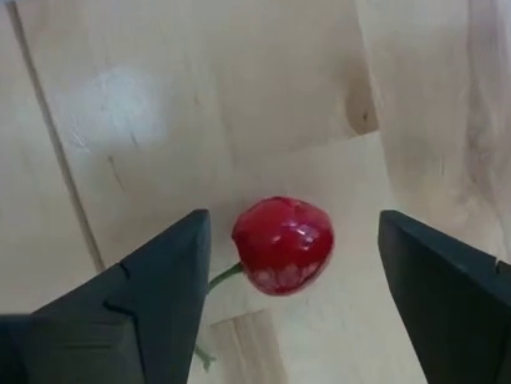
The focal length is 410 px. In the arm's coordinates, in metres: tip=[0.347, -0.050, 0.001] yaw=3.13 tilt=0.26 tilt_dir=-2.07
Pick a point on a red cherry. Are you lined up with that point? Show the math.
Red cherry: pixel (284, 244)
Going straight down, the gripper lands at: (306, 226)
Error right in the image ≈ -0.006 m
Error up in the image ≈ -0.003 m
Image right, in the arm's axes = (cos(yaw), sin(yaw)) = (cos(3.13), sin(3.13)) = (-1.000, 0.012)
Image up, in the arm's axes = (-sin(yaw), cos(yaw)) = (-0.012, -1.000)
Move = error right * image right + error up * image up = -0.006 * (-1.000, 0.012) + (-0.003) * (-0.012, -1.000) = (0.006, 0.003) m
Target = tip + move = (0.347, -0.050) + (0.006, 0.003) = (0.353, -0.047) m
Distance to move = sqrt(0.006^2 + 0.003^2) = 0.007 m
Lined up (within 0.02 m)? 0.007 < 0.02, so yes
